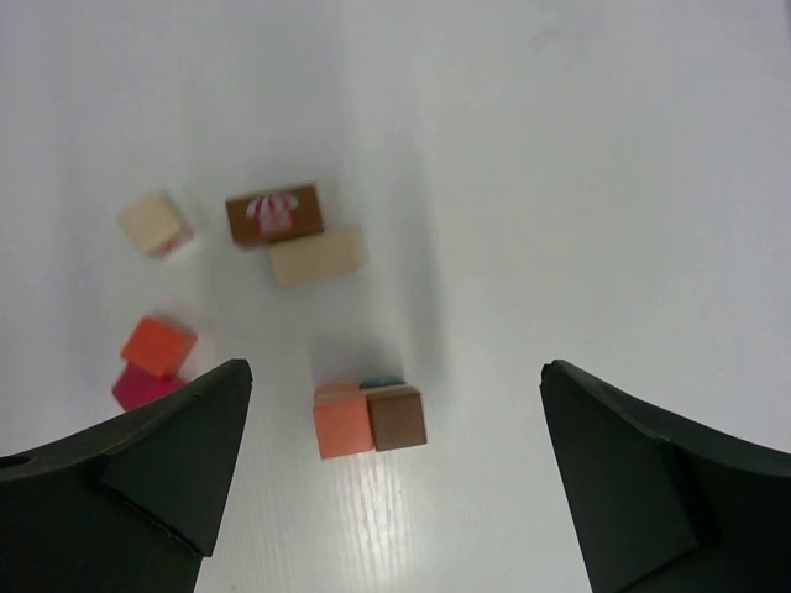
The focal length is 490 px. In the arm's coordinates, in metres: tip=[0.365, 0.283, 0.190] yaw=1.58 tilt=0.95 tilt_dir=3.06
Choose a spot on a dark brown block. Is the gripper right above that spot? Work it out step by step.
Dark brown block: at (393, 407)
Spot straight below the gripper: (363, 359)
Offset right in the image ≈ 0.013 m
Offset up in the image ≈ -0.025 m
Image right, in the arm's axes = (cos(yaw), sin(yaw)) = (cos(1.58), sin(1.58)) = (-0.009, 1.000)
Image up, in the arm's axes = (-sin(yaw), cos(yaw)) = (-1.000, -0.009)
Move = offset right × image right + offset up × image up = 0.013 × (-0.009, 1.000) + (-0.025) × (-1.000, -0.009) = (0.025, 0.013) m
Goal = tip + move = (0.365, 0.283) + (0.025, 0.013) = (0.390, 0.296) m
Length of the move = √(0.025² + 0.013²) = 0.028 m
Lined up (within 0.02 m)? 0.028 ≥ 0.02, so no
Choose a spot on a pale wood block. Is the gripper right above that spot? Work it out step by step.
Pale wood block: at (334, 253)
Spot straight below the gripper: (363, 359)
Offset right in the image ≈ -0.021 m
Offset up in the image ≈ 0.072 m
Image right, in the arm's axes = (cos(yaw), sin(yaw)) = (cos(1.58), sin(1.58)) = (-0.009, 1.000)
Image up, in the arm's axes = (-sin(yaw), cos(yaw)) = (-1.000, -0.009)
Move = offset right × image right + offset up × image up = -0.021 × (-0.009, 1.000) + 0.072 × (-1.000, -0.009) = (-0.072, -0.022) m
Goal = tip + move = (0.365, 0.283) + (-0.072, -0.022) = (0.293, 0.261) m
Length of the move = √((-0.072)² + (-0.022)²) = 0.075 m
Lined up (within 0.02 m)? 0.075 ≥ 0.02, so no
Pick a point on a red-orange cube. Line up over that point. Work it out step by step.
Red-orange cube: at (161, 345)
Spot straight below the gripper: (363, 359)
Offset right in the image ≈ -0.128 m
Offset up in the image ≈ 0.010 m
Image right, in the arm's axes = (cos(yaw), sin(yaw)) = (cos(1.58), sin(1.58)) = (-0.009, 1.000)
Image up, in the arm's axes = (-sin(yaw), cos(yaw)) = (-1.000, -0.009)
Move = offset right × image right + offset up × image up = -0.128 × (-0.009, 1.000) + 0.010 × (-1.000, -0.009) = (-0.009, -0.128) m
Goal = tip + move = (0.365, 0.283) + (-0.009, -0.128) = (0.356, 0.155) m
Length of the move = √((-0.009)² + (-0.128)²) = 0.128 m
Lined up already (within 0.02 m)? 0.128 ≥ 0.02, so no
